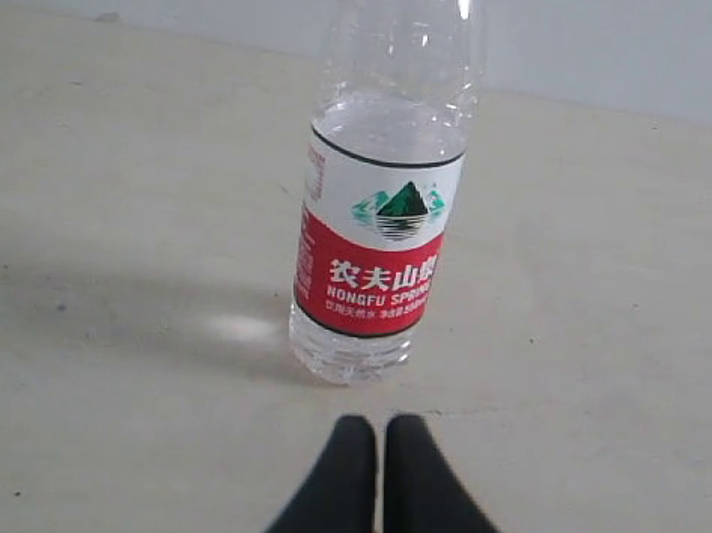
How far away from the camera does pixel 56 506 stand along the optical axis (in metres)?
0.29

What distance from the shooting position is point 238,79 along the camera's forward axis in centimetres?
60.4

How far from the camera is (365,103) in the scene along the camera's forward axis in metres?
0.29

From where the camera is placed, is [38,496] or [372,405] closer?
[38,496]

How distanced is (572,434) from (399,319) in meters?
0.10

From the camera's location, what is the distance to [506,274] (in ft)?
1.47

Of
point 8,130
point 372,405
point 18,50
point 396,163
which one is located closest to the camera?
point 396,163

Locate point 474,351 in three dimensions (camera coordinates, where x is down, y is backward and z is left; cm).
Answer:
(4.5, -39.0, -6.3)

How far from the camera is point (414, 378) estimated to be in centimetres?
36.9

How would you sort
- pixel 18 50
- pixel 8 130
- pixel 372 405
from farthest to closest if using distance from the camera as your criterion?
pixel 18 50 > pixel 8 130 > pixel 372 405

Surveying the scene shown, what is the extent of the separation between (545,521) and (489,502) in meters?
0.03

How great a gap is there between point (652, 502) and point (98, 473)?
0.782ft

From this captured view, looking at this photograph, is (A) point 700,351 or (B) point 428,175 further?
(A) point 700,351

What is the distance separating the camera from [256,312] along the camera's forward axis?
39.2 cm

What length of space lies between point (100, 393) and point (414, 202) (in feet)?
0.54

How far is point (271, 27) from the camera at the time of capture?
64.3 centimetres

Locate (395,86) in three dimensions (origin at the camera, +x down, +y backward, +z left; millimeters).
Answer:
(-68, -280, -15)

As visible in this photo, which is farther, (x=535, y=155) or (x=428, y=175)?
(x=535, y=155)

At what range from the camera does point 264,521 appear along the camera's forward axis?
297mm

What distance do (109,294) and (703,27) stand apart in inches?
20.10

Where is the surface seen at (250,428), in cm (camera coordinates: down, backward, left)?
(7.2, -33.2, 4.7)

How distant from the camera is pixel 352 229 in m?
0.30

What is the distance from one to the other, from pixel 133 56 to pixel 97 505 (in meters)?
0.41
